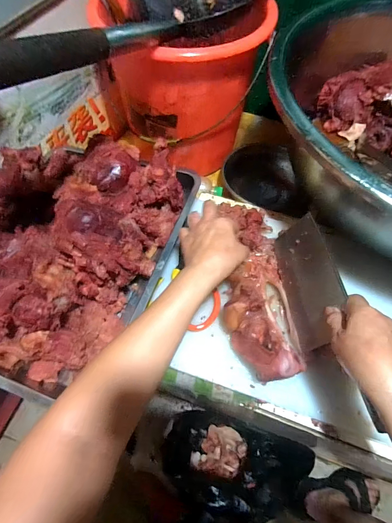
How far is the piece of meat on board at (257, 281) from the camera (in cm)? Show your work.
Endpoints: (226, 203), (274, 381)
Actual size ≈ 29.3 cm
Size in pixels = √((274 − 226)² + (381 − 203)²) = 184 px
Focal length ≈ 280 px
Depth = focal length × actual size / size in pixels = 280 × 29.3 / 184 = 44.6 cm
